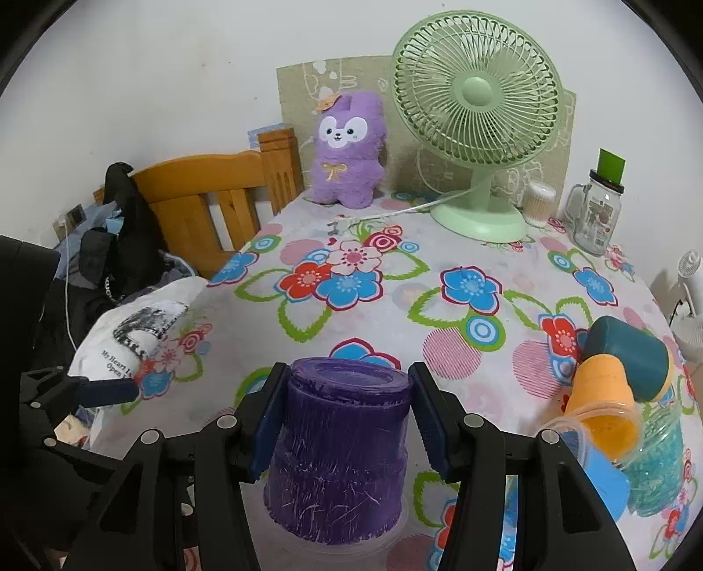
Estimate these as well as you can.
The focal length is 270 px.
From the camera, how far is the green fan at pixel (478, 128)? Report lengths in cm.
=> 24
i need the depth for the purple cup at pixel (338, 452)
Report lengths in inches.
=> 3
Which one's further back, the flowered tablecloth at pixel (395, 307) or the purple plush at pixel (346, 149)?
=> purple plush
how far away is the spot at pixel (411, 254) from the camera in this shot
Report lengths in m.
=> 0.34
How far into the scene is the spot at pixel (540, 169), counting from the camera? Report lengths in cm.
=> 39
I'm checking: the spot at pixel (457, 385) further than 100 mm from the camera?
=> Yes
